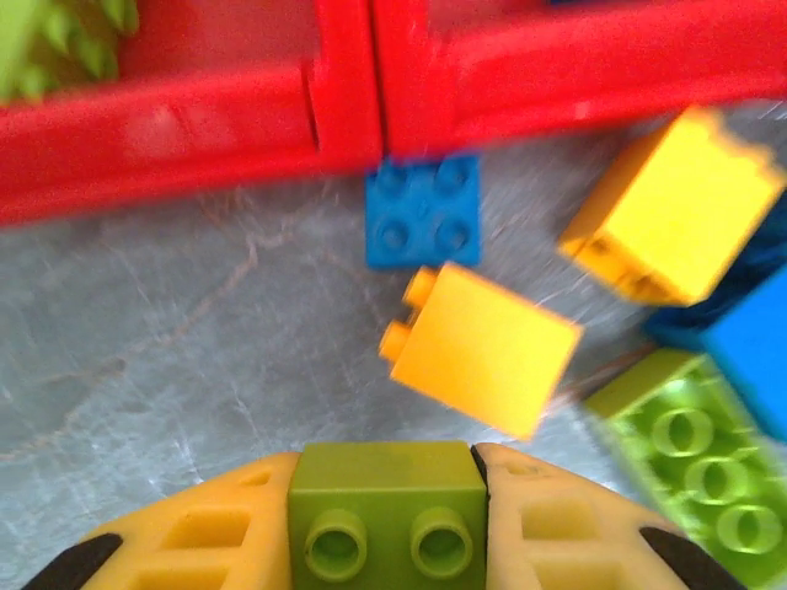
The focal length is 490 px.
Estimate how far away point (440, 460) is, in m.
0.081
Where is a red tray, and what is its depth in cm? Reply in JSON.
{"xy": [185, 135], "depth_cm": 11.1}
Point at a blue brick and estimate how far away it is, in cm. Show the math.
Pixel: (422, 225)
Opposite edges: (364, 213), (479, 209)
Size in the image = √((479 − 364)² + (213 − 209)²) = 115 px
Actual size ≈ 3.2 cm
Distance = focal length × actual size ÷ size in the image = 490 × 3.2 ÷ 115 = 13.6 cm
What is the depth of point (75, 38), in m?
0.125
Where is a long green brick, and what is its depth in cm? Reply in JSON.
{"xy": [689, 473], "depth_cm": 13.2}
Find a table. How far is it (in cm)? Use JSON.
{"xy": [160, 332], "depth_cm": 14.9}
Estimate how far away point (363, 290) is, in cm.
15.1
